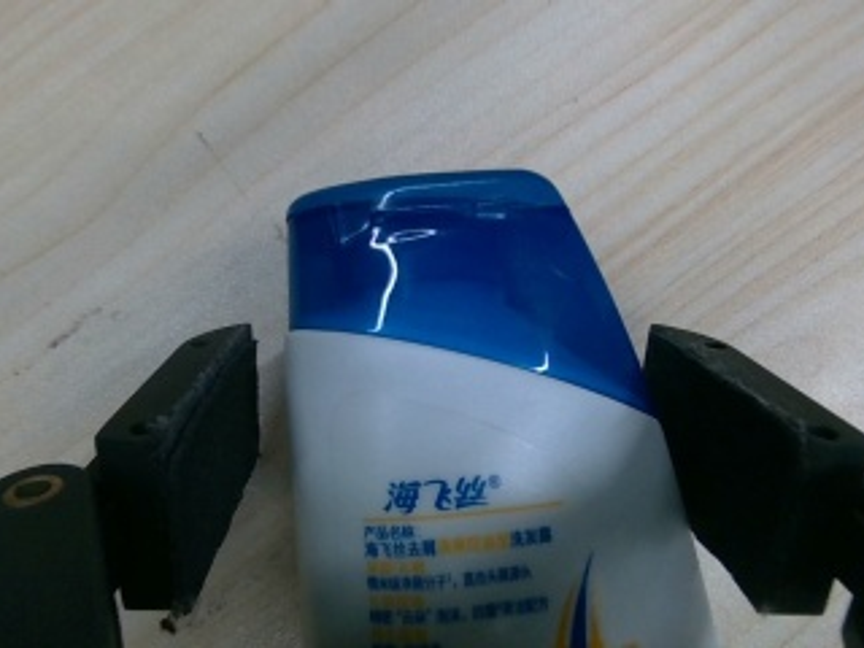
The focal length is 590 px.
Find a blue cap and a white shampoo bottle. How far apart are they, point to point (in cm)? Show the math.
Blue cap: at (460, 276), depth ≈ 8.1 cm
White shampoo bottle: at (473, 473), depth ≈ 7.6 cm
Gap in the image plane ≈ 2.6 cm
Depth gap = 8.1 - 7.6 = 0.5 cm
Straight-line distance = √(gap in the image plane² + depth gap²) = √(2.6² + 0.5²) = 2.6 cm
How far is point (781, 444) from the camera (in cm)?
6.4
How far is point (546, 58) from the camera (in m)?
0.12
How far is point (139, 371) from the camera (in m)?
0.11
